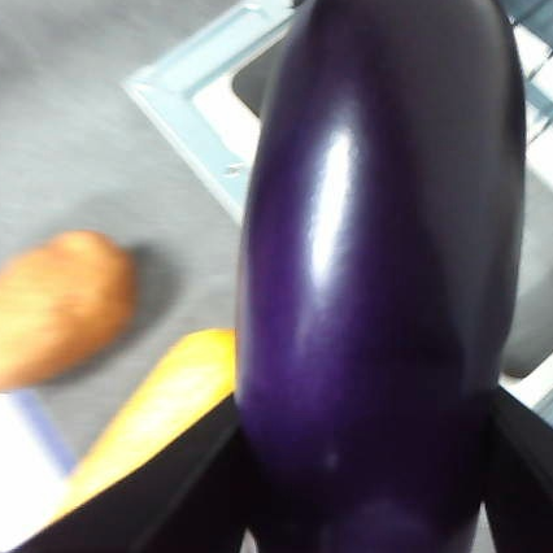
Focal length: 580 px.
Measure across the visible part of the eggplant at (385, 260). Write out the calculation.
Physical size ≈ 4.4 cm
Edges: (241, 254), (519, 267)
Size in pixels = √((519 - 241)² + (267 - 254)²) = 278 px
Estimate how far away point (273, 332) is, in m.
0.082
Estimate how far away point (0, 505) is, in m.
0.296
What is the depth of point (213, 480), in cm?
8.7
